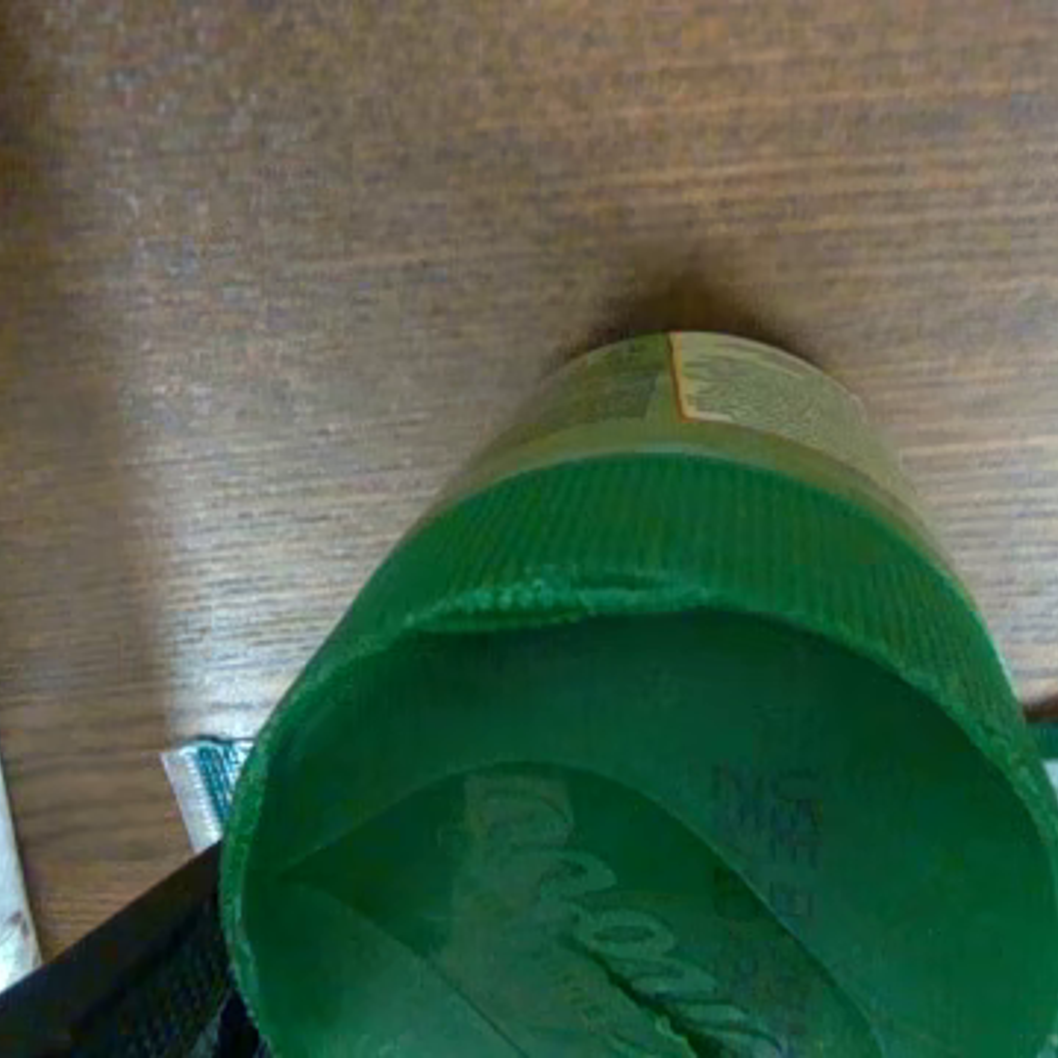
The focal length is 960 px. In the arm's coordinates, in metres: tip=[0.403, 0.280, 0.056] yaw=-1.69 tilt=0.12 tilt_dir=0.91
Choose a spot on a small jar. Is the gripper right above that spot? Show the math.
Small jar: pixel (665, 794)
Going straight down, the gripper lands at: (624, 876)
Error right in the image ≈ 0.004 m
Error up in the image ≈ 0.017 m
Image right, in the arm's axes = (cos(yaw), sin(yaw)) = (cos(-1.69), sin(-1.69)) = (-0.119, -0.993)
Image up, in the arm's axes = (-sin(yaw), cos(yaw)) = (0.993, -0.119)
Move = error right * image right + error up * image up = 0.004 * (-0.119, -0.993) + 0.017 * (0.993, -0.119) = (0.016, -0.006) m
Goal = tip + move = (0.403, 0.280) + (0.016, -0.006) = (0.419, 0.274) m
Length of the move = sqrt(0.016^2 + (-0.006)^2) = 0.017 m
Lined up (within 0.02 m)? 0.017 < 0.02, so yes
